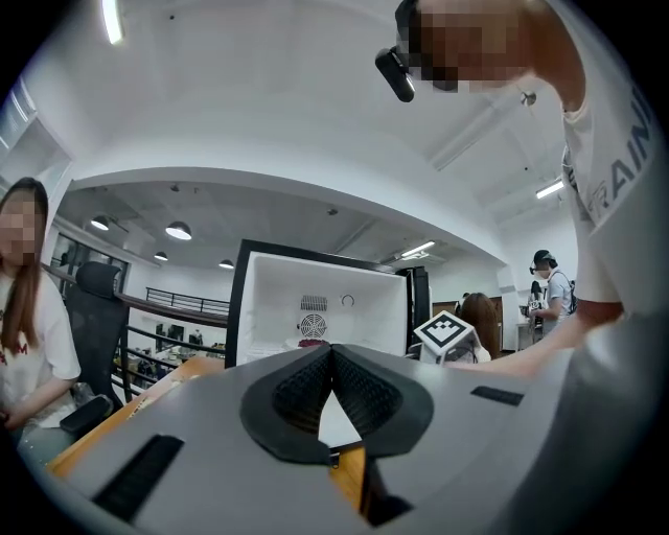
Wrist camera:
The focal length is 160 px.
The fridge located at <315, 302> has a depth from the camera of 0.495 m.
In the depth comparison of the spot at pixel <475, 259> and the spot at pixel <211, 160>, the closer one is the spot at pixel <211, 160>.
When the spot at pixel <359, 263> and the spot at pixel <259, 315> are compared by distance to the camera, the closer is the spot at pixel <359, 263>.
